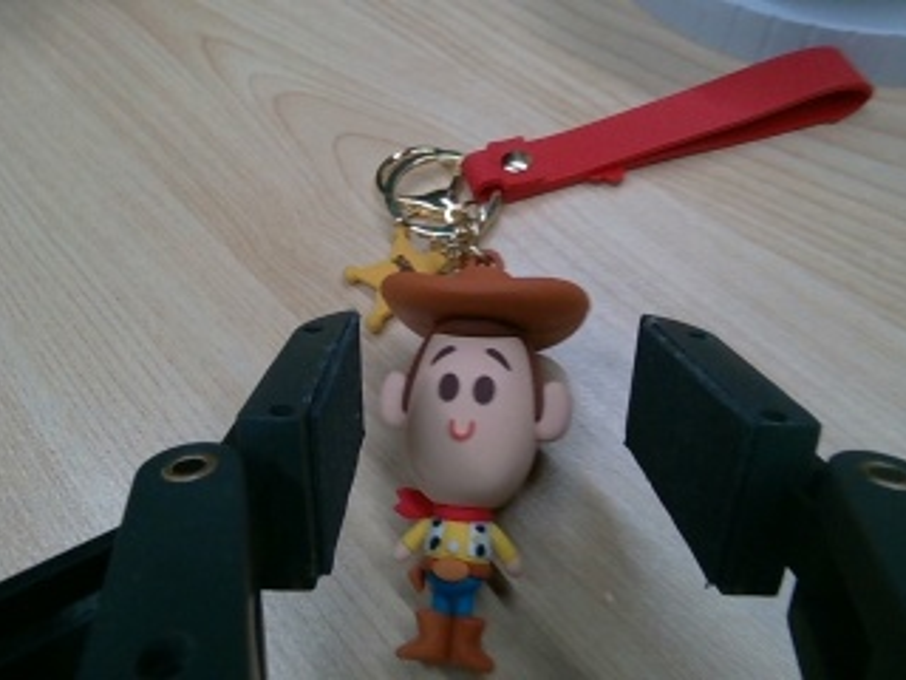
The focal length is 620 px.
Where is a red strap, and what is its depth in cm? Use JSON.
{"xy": [802, 89], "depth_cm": 15.7}
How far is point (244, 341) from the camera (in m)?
0.147
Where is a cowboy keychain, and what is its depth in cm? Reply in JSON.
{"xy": [479, 403], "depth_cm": 10.7}
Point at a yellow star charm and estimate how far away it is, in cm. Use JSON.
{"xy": [409, 259], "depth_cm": 15.1}
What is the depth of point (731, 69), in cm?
18.1
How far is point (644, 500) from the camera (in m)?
0.120
